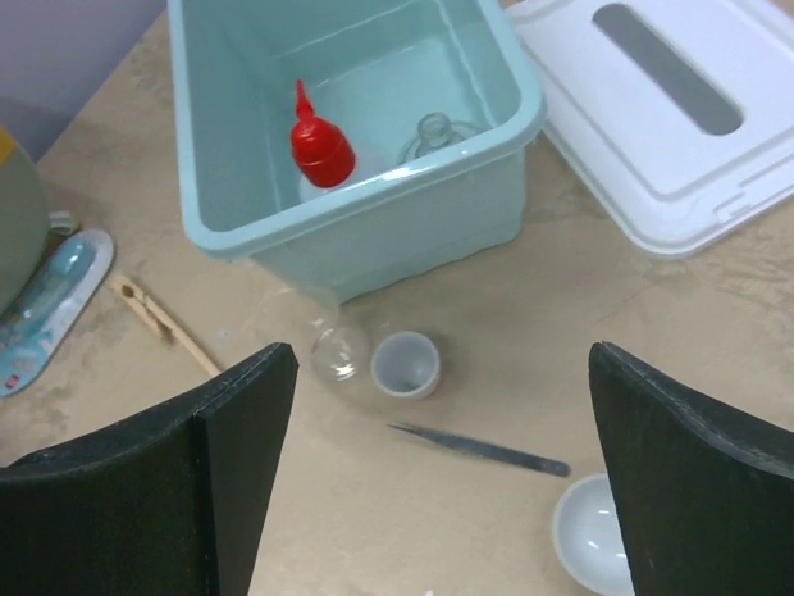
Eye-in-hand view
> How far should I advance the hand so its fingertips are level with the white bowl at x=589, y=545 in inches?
0.3
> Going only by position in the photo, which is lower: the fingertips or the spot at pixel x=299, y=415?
The spot at pixel x=299, y=415.
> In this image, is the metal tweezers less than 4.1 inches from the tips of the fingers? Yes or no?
No.
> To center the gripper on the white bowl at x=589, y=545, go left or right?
right
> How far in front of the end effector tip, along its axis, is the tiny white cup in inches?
4.8
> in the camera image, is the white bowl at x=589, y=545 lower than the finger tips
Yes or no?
Yes.
